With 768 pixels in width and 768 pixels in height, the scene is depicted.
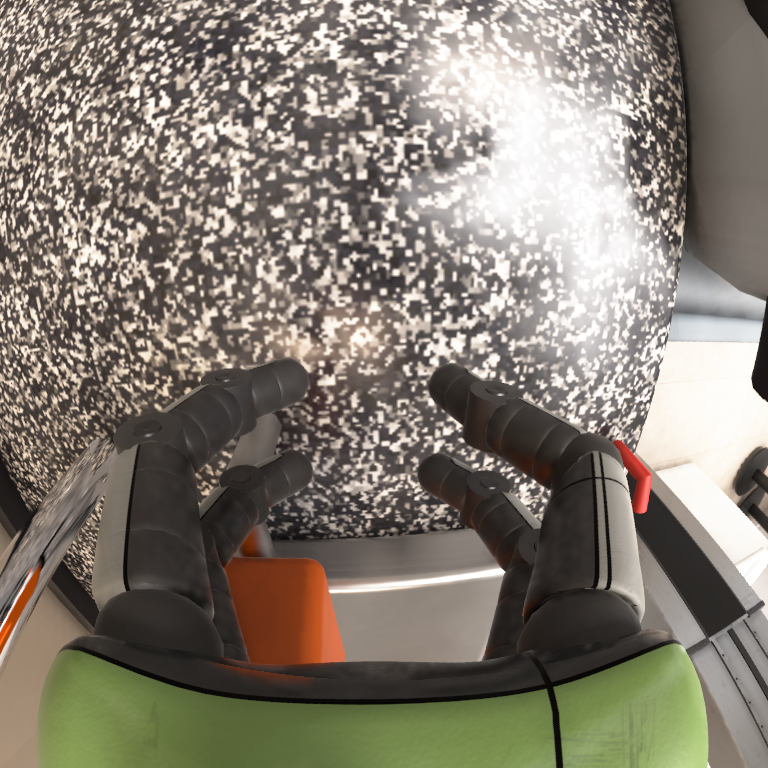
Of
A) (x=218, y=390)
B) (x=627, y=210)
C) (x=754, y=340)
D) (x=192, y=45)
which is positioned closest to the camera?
(x=218, y=390)

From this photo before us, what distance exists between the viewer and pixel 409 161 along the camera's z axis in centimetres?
16.5

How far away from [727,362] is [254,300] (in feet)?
6.843

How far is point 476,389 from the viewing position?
10.5cm

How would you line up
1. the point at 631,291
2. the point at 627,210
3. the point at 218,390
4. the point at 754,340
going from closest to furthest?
1. the point at 218,390
2. the point at 627,210
3. the point at 631,291
4. the point at 754,340

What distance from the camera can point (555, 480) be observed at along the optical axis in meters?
0.080

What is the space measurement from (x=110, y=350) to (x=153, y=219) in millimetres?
87

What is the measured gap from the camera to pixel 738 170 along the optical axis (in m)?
0.127

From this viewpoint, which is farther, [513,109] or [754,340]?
[754,340]

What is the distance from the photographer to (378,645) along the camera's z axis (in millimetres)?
266

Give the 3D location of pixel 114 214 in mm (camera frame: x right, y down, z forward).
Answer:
(-152, -95, 159)

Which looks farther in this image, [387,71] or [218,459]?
[218,459]

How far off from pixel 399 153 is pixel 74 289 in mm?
208

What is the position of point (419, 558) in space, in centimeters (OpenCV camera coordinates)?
(2.5, 12.2, 24.4)

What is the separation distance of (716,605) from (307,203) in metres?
0.924

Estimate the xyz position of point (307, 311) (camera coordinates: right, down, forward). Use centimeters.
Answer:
(-4.1, -3.9, 19.5)

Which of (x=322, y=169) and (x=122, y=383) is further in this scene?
(x=122, y=383)

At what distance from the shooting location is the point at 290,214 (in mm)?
173

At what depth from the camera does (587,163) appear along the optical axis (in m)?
0.167

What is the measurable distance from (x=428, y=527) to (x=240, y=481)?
0.191 metres

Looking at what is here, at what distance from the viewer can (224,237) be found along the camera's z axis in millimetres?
174

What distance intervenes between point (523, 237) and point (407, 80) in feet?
0.341

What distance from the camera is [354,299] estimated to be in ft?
0.638
